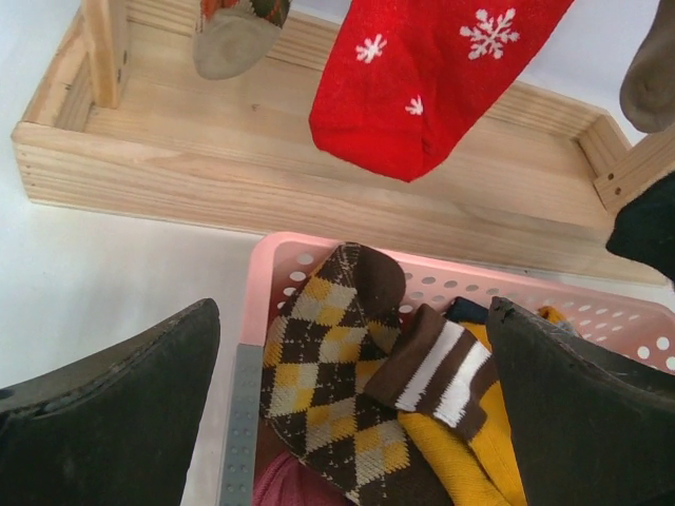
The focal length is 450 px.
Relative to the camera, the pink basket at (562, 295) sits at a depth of 282 mm.
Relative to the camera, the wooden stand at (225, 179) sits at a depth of 289 mm.
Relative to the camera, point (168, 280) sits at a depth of 290 mm.
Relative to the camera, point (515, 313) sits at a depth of 123 mm.
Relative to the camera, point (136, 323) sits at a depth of 268 mm.
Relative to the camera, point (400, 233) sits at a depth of 342 mm.
